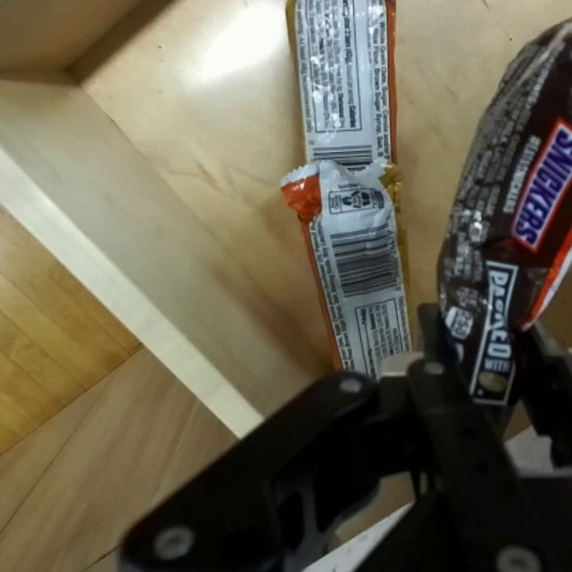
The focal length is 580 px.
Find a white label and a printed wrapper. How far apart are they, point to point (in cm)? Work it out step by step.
White label: pixel (341, 26), depth ≈ 22.7 cm
Printed wrapper: pixel (543, 137), depth ≈ 12.6 cm
Difference in the image plane ≈ 8.4 cm
Depth difference = 22.7 - 12.6 = 10.1 cm
Total distance = √(difference in the image plane² + depth difference²) = √(8.4² + 10.1²) = 13.1 cm
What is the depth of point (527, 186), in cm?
13.0
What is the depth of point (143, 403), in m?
0.669
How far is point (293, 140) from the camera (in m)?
0.264
